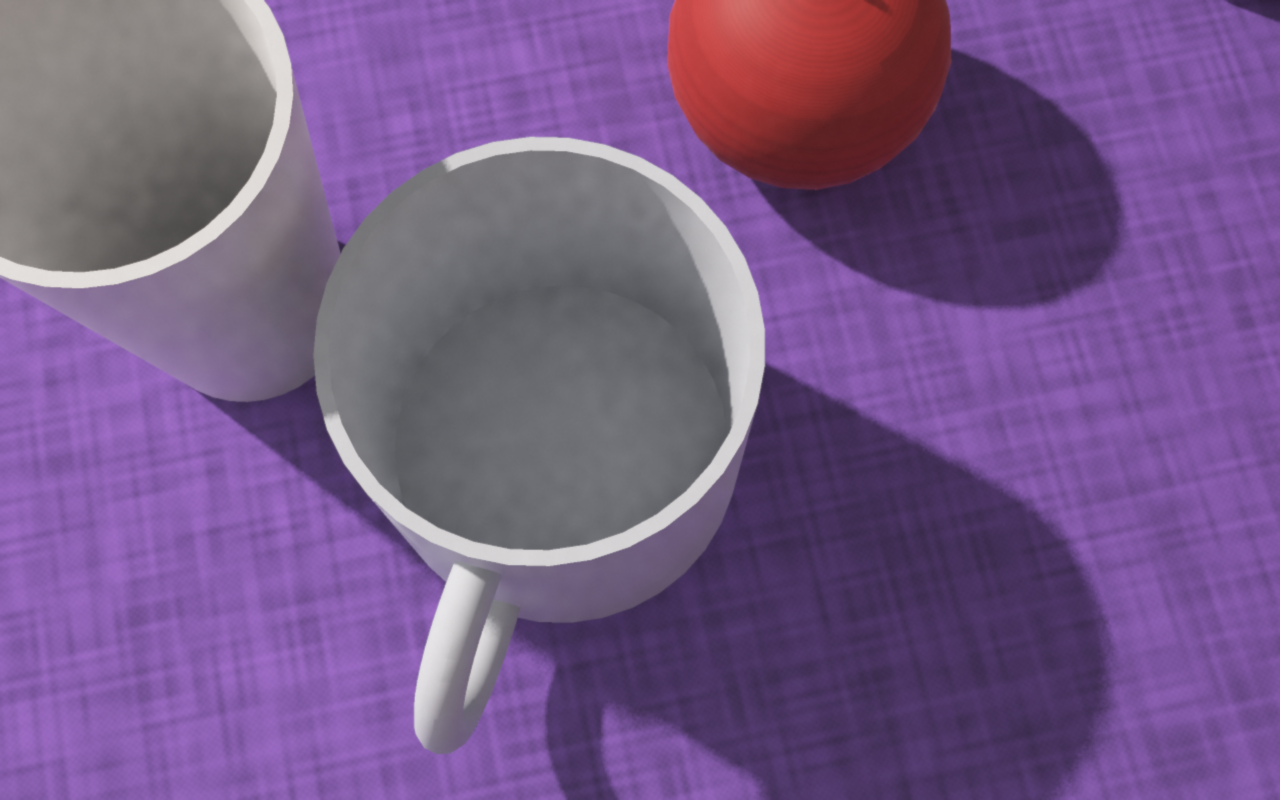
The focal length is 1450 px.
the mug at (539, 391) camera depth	371 millimetres.
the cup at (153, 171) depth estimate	352 millimetres.
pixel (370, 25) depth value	405 millimetres.
